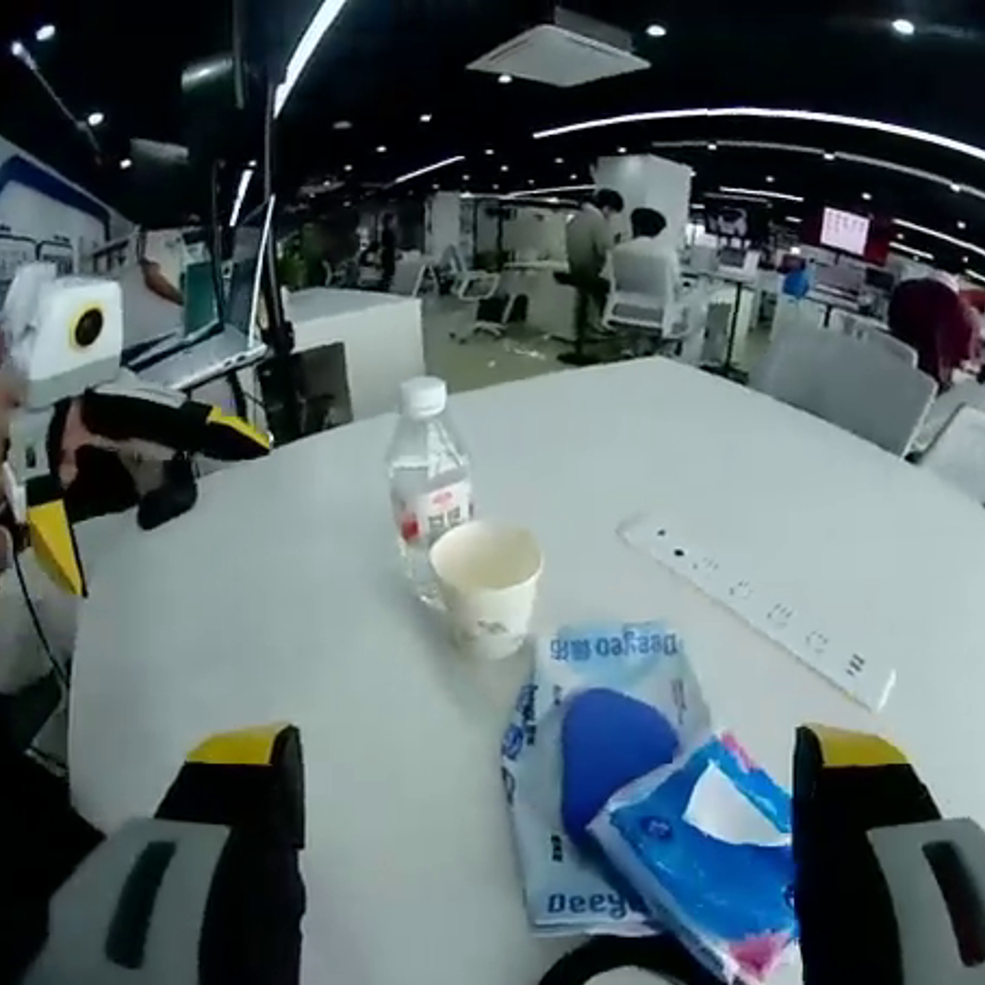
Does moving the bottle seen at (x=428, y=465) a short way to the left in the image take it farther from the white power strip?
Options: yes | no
yes
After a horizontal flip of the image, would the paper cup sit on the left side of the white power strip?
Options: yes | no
no
